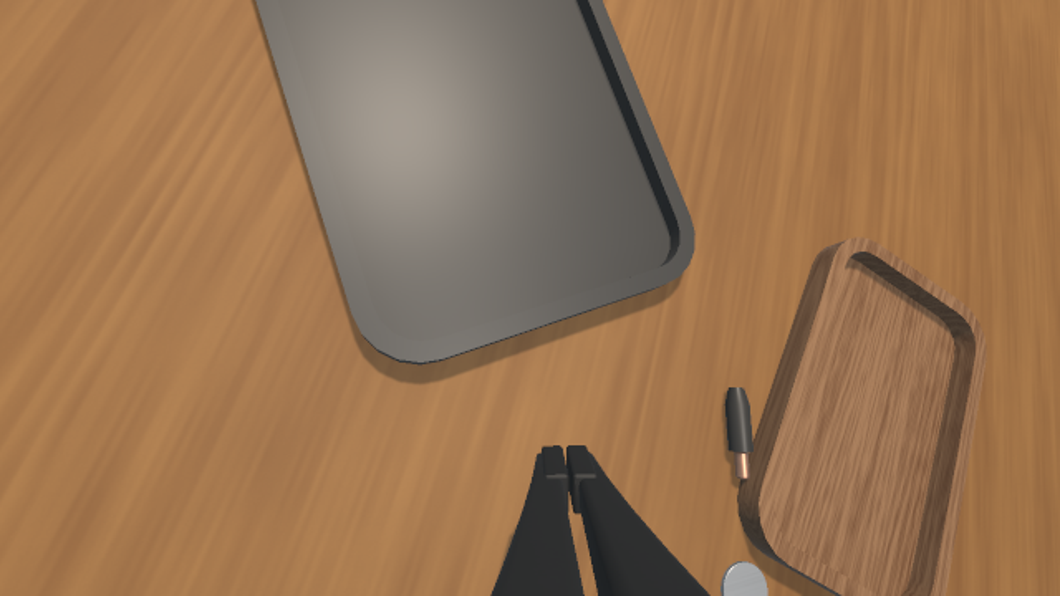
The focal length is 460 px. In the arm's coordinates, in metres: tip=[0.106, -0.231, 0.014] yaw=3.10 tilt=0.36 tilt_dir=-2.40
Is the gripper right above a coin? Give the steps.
Coin: at (742, 580)
Where the gripper would land: (523, 446)
Error right in the picture ≈ 0.090 m
Error up in the picture ≈ -0.055 m
Picture right, in the arm's axes = (cos(yaw), sin(yaw)) = (cos(3.10), sin(3.10)) = (-0.999, 0.042)
Picture up, in the arm's axes = (-sin(yaw), cos(yaw)) = (-0.042, -0.999)
Move = error right * picture right + error up * picture up = 0.090 * (-0.999, 0.042) + (-0.055) * (-0.042, -0.999) = (-0.088, 0.059) m
Goal = tip + move = (0.106, -0.231) + (-0.088, 0.059) = (0.018, -0.172) m
Length of the move = sqrt((-0.088)^2 + 0.059^2) = 0.106 m
Lined up (within 0.02 m)? 0.106 >= 0.02, so no
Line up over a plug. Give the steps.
Plug: at (739, 429)
Where the gripper would land: (523, 446)
Error right in the picture ≈ 0.091 m
Error up in the picture ≈ 0.004 m
Picture right, in the arm's axes = (cos(yaw), sin(yaw)) = (cos(3.10), sin(3.10)) = (-0.999, 0.042)
Picture up, in the arm's axes = (-sin(yaw), cos(yaw)) = (-0.042, -0.999)
Move = error right * picture right + error up * picture up = 0.091 * (-0.999, 0.042) + 0.004 * (-0.042, -0.999) = (-0.091, 0.000) m
Goal = tip + move = (0.106, -0.231) + (-0.091, 0.000) = (0.015, -0.231) m
Length of the move = sqrt((-0.091)^2 + 0.000^2) = 0.091 m
Lined up before moving (within 0.02 m)? 0.091 >= 0.02, so no
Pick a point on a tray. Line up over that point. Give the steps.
Tray: at (476, 164)
Where the gripper would land: (523, 446)
Error right in the picture ≈ -0.021 m
Error up in the picture ≈ 0.114 m
Picture right, in the arm's axes = (cos(yaw), sin(yaw)) = (cos(3.10), sin(3.10)) = (-0.999, 0.042)
Picture up, in the arm's axes = (-sin(yaw), cos(yaw)) = (-0.042, -0.999)
Move = error right * picture right + error up * picture up = -0.021 * (-0.999, 0.042) + 0.114 * (-0.042, -0.999) = (0.016, -0.115) m
Goal = tip + move = (0.106, -0.231) + (0.016, -0.115) = (0.122, -0.346) m
Length of the move = sqrt(0.016^2 + (-0.115)^2) = 0.116 m
Lined up before moving (within 0.02 m)? 0.116 >= 0.02, so no
